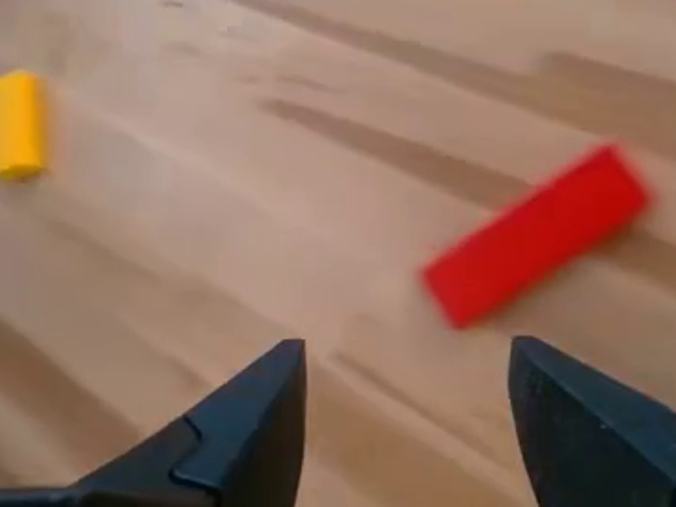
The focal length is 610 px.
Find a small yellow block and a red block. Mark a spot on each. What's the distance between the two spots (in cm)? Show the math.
Small yellow block: at (13, 95), depth ~ 35.8 cm
Red block: at (589, 202), depth ~ 22.7 cm
Gap across the image ~ 30.2 cm
Depth gap = 35.8 - 22.7 = 13.1 cm
Straight-line distance = sqrt(gap across the image**2 + depth gap**2) = sqrt(30.2**2 + 13.1**2) = 32.9 cm
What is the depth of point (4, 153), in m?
0.36
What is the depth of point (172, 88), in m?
0.32
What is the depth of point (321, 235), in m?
0.28
